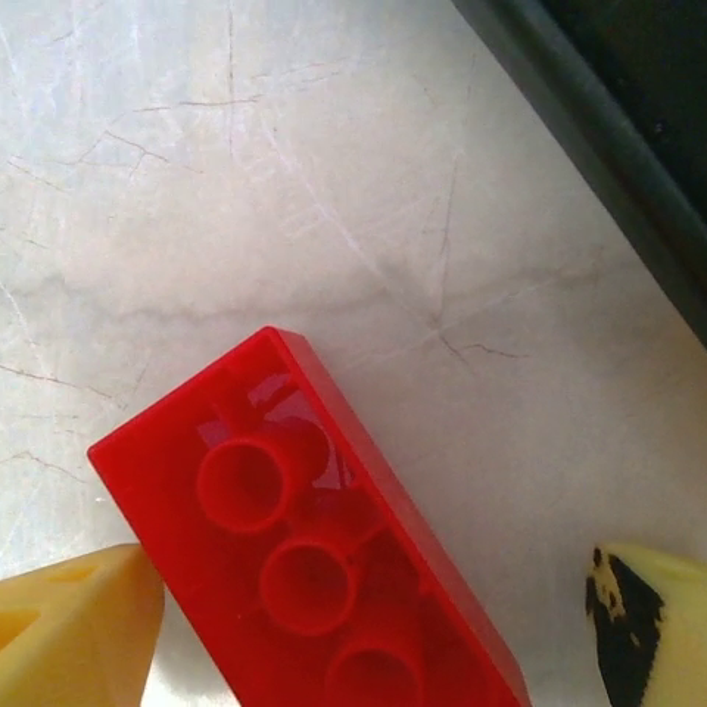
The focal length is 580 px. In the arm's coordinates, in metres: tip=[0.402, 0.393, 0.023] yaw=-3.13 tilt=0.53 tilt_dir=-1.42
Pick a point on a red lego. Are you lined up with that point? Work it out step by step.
Red lego: pixel (314, 582)
Where the gripper would land: (373, 573)
Error right in the picture ≈ -0.006 m
Error up in the picture ≈ 0.004 m
Picture right, in the arm's axes = (cos(yaw), sin(yaw)) = (cos(-3.13), sin(-3.13)) = (-1.000, -0.012)
Picture up, in the arm's axes = (-sin(yaw), cos(yaw)) = (0.012, -1.000)
Move = error right × picture right + error up × picture up = -0.006 × (-1.000, -0.012) + 0.004 × (0.012, -1.000) = (0.006, -0.004) m
New position = tip + move = (0.402, 0.393) + (0.006, -0.004) = (0.408, 0.389) m
Distance to move = √(0.006² + (-0.004)²) = 0.007 m
Lined up (within 0.02 m)? 0.007 < 0.02, so yes
